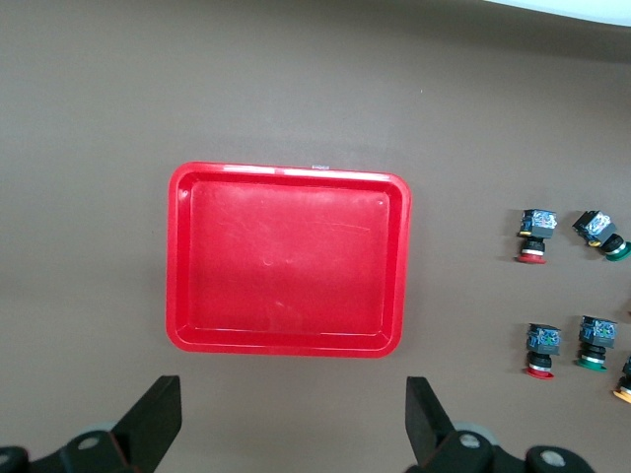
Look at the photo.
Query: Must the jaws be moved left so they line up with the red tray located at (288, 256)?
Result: Yes
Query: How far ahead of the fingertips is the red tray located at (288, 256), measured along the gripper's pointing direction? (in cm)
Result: 39.5
